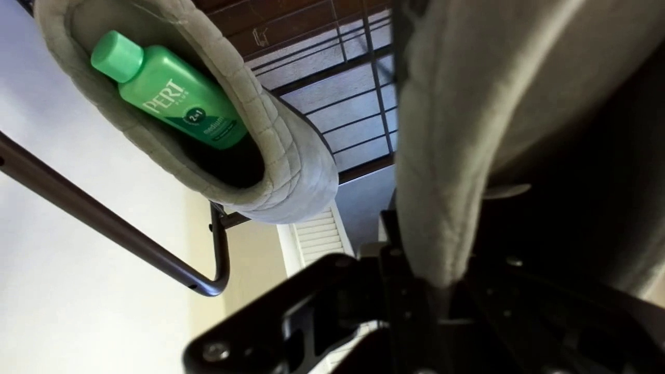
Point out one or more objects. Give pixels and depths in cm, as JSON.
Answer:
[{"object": "green bottle", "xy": [180, 96], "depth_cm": 22.4}, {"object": "slop", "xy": [441, 130], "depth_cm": 9.7}]

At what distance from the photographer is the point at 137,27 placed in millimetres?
204

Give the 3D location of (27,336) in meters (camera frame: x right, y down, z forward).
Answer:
(-0.418, 0.201, 0.520)

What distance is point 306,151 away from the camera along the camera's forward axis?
0.289 meters

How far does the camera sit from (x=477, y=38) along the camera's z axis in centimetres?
8.7

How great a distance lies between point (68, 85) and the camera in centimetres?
76.7

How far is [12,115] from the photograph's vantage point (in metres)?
0.613

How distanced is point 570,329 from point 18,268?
26.54 inches

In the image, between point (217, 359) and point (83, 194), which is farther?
point (83, 194)

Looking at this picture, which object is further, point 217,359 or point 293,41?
point 293,41

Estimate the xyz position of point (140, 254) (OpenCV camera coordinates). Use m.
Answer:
(-0.132, 0.044, 0.259)

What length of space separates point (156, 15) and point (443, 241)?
0.616 feet

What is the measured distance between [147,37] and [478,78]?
190mm

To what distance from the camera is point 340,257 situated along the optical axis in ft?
0.398

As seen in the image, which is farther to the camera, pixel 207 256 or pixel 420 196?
pixel 207 256

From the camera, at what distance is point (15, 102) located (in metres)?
0.626

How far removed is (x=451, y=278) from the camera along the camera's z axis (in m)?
0.107

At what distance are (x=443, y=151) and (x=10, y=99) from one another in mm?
771
